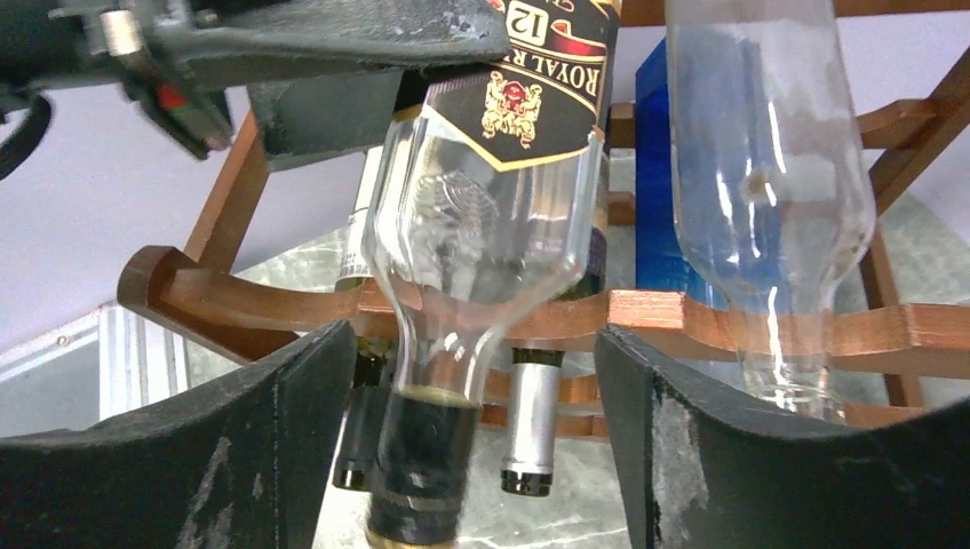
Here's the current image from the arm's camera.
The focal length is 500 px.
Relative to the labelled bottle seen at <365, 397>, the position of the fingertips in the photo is higher.
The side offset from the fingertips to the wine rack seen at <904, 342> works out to 0.140 m right.
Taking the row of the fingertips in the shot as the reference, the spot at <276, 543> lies below it.
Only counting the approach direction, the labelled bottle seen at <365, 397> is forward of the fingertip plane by 0.048 m.
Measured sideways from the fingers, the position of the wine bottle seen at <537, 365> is 0.030 m right.
